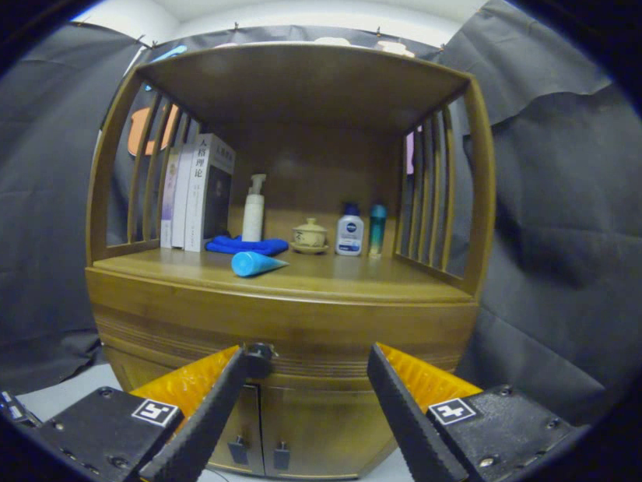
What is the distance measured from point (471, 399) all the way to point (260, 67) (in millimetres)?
506

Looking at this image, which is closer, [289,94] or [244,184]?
[289,94]

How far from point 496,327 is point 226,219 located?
0.953 meters

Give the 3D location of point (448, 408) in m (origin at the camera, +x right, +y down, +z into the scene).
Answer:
(0.048, 0.069, 0.061)

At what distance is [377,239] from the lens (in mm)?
599

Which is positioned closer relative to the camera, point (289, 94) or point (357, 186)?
point (289, 94)

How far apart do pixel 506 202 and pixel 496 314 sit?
0.464 metres

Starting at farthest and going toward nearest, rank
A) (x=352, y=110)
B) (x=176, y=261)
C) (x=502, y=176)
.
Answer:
(x=502, y=176) > (x=352, y=110) > (x=176, y=261)

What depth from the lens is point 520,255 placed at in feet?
2.114

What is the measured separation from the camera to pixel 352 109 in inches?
18.65

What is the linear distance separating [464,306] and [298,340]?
0.671 ft

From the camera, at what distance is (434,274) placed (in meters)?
0.382

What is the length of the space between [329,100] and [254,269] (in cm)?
41.3

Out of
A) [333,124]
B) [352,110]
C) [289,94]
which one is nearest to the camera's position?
[289,94]

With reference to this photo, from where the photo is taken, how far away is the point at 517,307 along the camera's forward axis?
0.615 meters

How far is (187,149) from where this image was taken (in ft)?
1.391

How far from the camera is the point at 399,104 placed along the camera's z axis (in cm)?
41.9

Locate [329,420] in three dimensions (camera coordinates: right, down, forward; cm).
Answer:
(1.6, 28.6, 26.2)

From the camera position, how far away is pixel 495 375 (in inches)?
22.90

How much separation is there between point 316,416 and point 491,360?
2.475 feet

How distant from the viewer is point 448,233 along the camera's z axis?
1.191 feet

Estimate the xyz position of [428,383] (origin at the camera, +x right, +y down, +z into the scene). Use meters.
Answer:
(0.051, 0.075, 0.090)
